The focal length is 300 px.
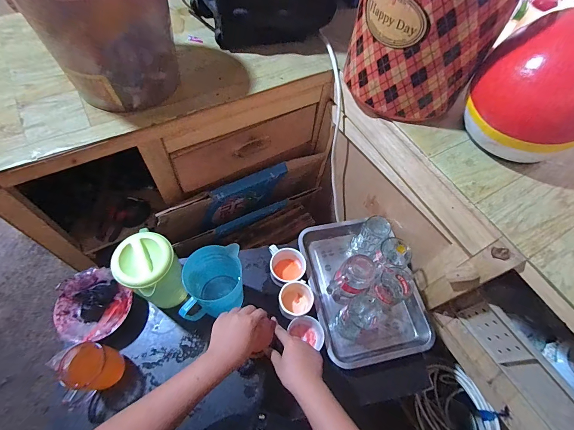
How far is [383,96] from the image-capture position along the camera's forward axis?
0.633m

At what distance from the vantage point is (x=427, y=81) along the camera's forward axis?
579mm

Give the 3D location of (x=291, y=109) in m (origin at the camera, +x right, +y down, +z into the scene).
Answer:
(0.011, -0.270, 0.776)

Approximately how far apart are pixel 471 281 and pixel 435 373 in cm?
55.4

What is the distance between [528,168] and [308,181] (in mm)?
580

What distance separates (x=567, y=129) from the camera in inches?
20.31

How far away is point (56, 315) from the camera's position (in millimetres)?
662

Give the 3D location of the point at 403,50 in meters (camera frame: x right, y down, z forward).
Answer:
(0.210, -0.298, 0.550)

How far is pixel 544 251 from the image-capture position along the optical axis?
0.528 meters

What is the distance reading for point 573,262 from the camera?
52.1 centimetres

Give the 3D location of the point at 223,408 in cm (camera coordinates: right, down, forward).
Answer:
(-13.3, 40.6, 63.9)

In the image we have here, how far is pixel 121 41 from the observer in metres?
0.531

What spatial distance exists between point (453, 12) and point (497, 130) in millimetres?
229

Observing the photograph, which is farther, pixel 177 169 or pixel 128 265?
pixel 177 169

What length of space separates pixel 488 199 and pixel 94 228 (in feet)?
3.079

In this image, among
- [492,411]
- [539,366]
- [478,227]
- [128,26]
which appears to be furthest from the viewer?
[492,411]

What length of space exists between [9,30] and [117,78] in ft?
1.268

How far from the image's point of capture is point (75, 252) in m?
0.768

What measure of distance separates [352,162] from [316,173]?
0.519 feet

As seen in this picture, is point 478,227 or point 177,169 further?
point 177,169

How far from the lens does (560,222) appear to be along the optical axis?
562mm

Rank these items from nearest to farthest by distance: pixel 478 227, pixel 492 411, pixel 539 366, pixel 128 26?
1. pixel 128 26
2. pixel 478 227
3. pixel 539 366
4. pixel 492 411

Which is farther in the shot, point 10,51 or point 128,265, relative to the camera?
point 10,51
